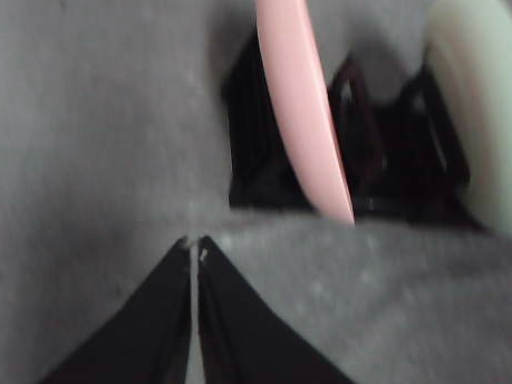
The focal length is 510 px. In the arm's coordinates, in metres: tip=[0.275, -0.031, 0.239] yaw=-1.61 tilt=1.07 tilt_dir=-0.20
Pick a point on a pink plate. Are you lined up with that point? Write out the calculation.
Pink plate: at (287, 39)
Where the gripper would land if lowered straight down: below the picture
Offset right in the picture ≈ 0.069 m
Offset up in the picture ≈ 0.165 m
Picture right, in the arm's axes = (cos(yaw), sin(yaw)) = (cos(-1.61), sin(-1.61)) = (-0.039, -0.999)
Picture up, in the arm's axes = (-sin(yaw), cos(yaw)) = (0.999, -0.039)
Move = offset right × picture right + offset up × picture up = 0.069 × (-0.039, -0.999) + 0.165 × (0.999, -0.039) = (0.162, -0.075) m
Target = tip + move = (0.275, -0.031) + (0.162, -0.075) = (0.437, -0.106) m
Distance to move = √(0.162² + (-0.075)²) = 0.179 m
Lined up (within 0.02 m)? 0.179 ≥ 0.02, so no
